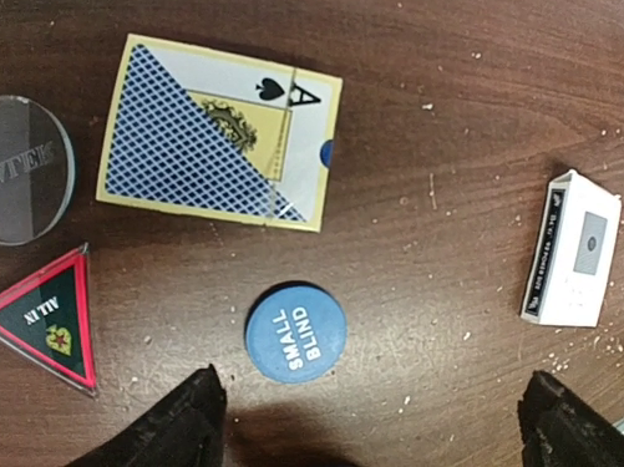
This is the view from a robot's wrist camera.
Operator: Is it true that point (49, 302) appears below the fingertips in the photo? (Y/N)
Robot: N
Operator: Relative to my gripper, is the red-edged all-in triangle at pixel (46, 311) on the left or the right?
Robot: Left
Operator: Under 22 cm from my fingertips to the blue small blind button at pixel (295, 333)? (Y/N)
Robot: Y
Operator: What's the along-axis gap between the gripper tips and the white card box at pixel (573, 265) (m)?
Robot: 0.133 m
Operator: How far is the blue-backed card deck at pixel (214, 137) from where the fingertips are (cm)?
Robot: 10.9 cm
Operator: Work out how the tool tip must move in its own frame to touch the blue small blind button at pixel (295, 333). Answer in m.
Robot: Left: 0.035 m, then down: 0.053 m, then forward: 0.075 m
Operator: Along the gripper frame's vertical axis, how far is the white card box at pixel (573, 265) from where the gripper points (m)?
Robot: Down: 0.060 m
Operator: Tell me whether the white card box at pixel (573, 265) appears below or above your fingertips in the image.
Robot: Above
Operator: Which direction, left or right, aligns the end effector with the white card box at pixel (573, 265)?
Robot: Right
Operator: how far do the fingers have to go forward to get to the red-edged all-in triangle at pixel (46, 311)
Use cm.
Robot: 3.6 cm
